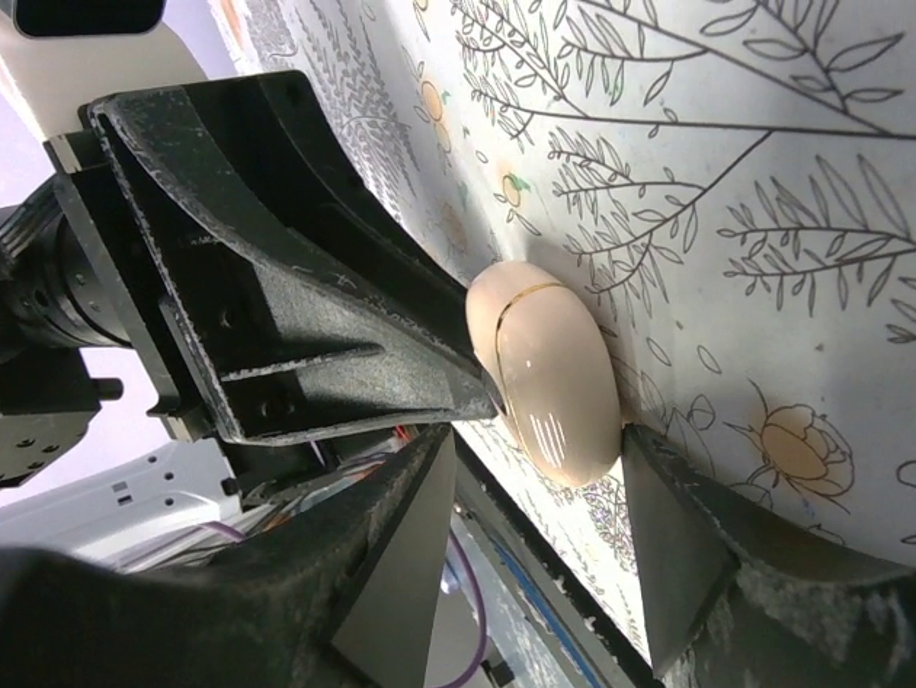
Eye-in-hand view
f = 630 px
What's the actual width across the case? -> 27 millimeters
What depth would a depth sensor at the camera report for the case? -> 137 millimeters
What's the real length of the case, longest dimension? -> 56 millimeters
